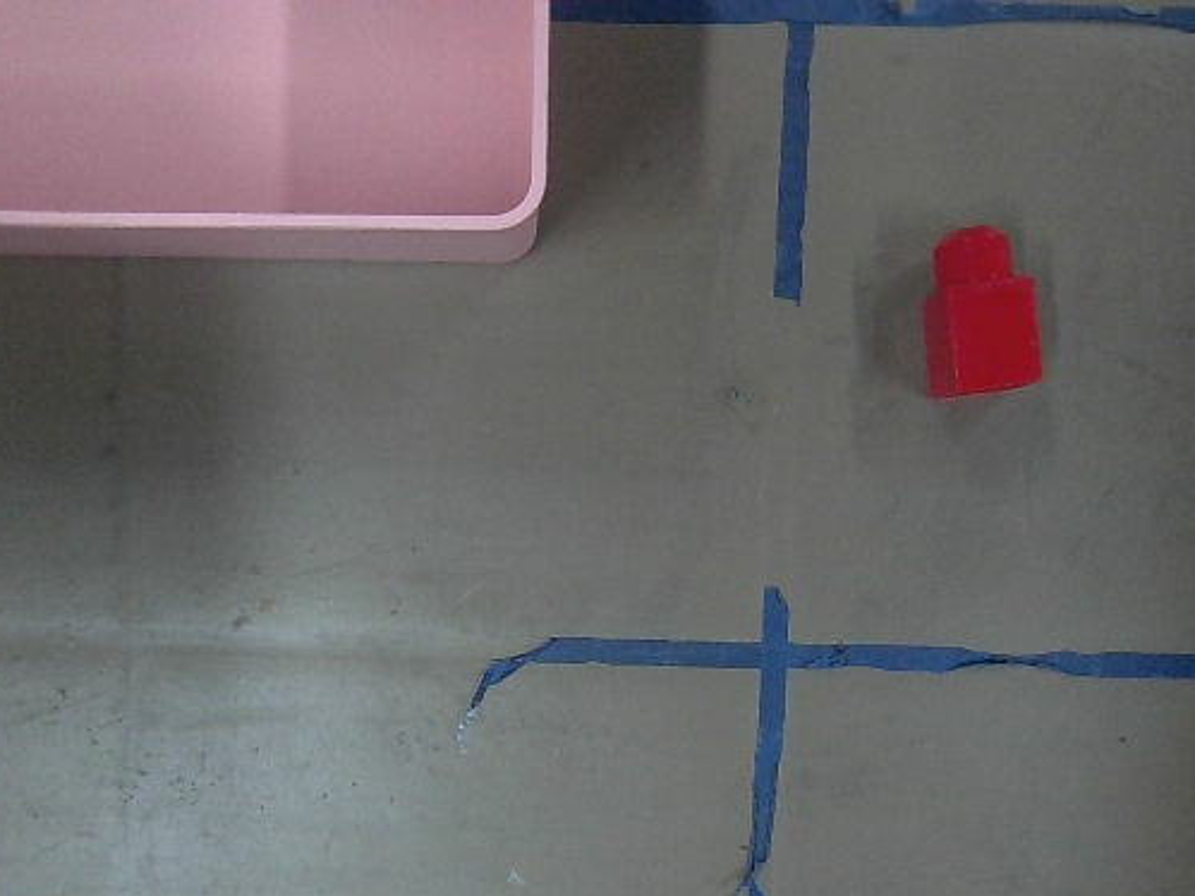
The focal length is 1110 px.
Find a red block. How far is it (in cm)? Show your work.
Location: (983, 312)
Edges: (974, 229), (987, 391)
Apparent size = √((987 - 974)² + (391 - 229)²) = 163 px
Actual size ≈ 5.9 cm
Depth = focal length · actual size / apparent size = 1110 · 5.9 / 163 = 40.2 cm
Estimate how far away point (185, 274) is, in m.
0.418
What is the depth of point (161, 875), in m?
0.442
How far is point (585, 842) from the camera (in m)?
0.438
